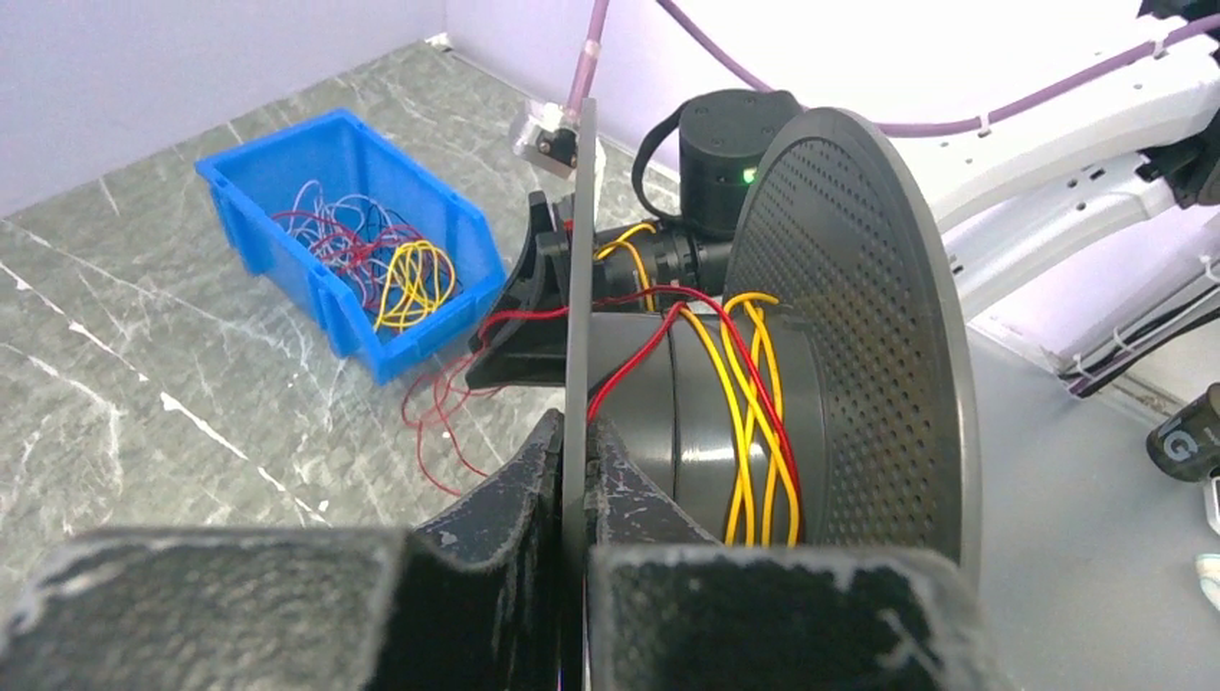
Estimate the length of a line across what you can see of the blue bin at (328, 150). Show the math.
Physical size: about 17.0 cm
Edges: (287, 294), (415, 161)
Size in the image = sqrt((415 - 287)^2 + (294 - 161)^2) = 185 px
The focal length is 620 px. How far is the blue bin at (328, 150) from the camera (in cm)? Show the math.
Distance from the camera = focal length * physical size / size in the image = 620 * 17.0 / 185 = 57.0 cm
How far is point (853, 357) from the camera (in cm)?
13.8
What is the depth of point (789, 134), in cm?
17.5
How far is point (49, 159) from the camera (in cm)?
60.2
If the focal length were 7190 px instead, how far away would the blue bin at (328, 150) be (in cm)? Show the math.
Distance from the camera = focal length * physical size / size in the image = 7190 * 17.0 / 185 = 660.7 cm
